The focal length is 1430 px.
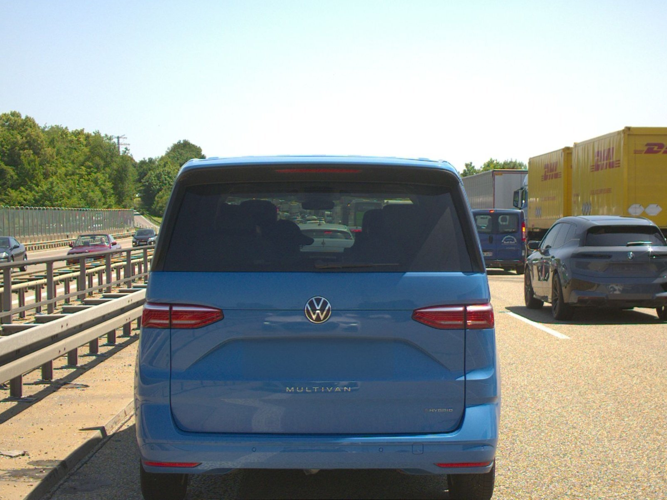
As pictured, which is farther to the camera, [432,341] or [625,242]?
[625,242]

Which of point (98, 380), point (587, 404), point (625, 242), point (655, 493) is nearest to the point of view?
point (655, 493)

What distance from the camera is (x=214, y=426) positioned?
6903mm

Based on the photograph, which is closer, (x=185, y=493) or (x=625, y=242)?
(x=185, y=493)

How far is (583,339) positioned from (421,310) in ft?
42.5

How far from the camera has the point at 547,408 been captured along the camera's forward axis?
12071 millimetres

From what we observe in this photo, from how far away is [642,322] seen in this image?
74.7 feet

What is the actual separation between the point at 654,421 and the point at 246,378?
5307 mm

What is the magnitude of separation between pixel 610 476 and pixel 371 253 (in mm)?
2773

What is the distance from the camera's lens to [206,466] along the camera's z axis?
681 cm

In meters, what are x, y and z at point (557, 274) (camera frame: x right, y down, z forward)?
(3.79, 0.41, 24.11)

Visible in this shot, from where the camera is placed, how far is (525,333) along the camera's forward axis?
20.3m

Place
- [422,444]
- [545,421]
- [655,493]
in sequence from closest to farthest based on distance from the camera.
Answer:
[422,444] < [655,493] < [545,421]

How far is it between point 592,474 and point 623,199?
31.0 m

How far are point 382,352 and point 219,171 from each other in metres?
1.19

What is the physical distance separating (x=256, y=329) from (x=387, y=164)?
1.19 metres

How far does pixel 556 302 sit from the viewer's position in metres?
25.7

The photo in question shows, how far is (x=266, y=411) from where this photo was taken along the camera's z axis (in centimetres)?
691

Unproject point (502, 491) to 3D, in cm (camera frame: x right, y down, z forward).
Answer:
(84, 120, 711)

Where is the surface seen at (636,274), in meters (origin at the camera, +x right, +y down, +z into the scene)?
(4.63, 0.37, 21.83)

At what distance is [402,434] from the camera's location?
688 centimetres

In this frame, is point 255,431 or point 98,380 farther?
point 98,380

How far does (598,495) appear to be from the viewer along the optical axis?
818 cm
